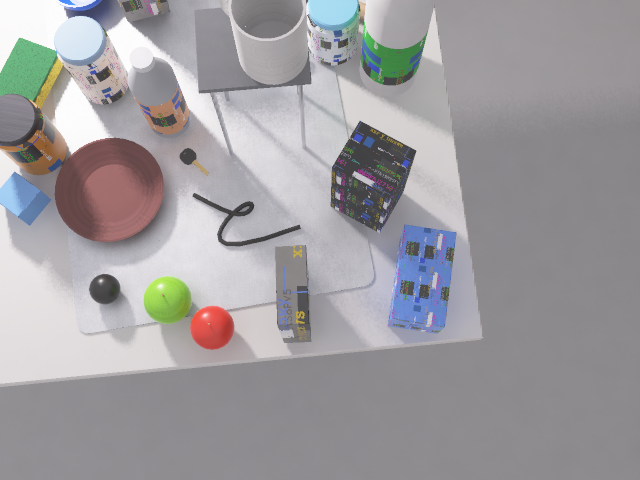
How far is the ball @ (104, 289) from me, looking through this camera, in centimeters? 112.8 cm
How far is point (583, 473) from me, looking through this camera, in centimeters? 200.0 cm
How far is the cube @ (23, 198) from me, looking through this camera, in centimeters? 115.5 cm
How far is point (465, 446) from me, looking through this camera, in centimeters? 201.7 cm
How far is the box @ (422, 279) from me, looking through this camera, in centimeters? 110.0 cm
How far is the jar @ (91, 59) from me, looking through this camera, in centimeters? 110.6 cm
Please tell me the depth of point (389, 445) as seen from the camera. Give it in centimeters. 201.8 cm
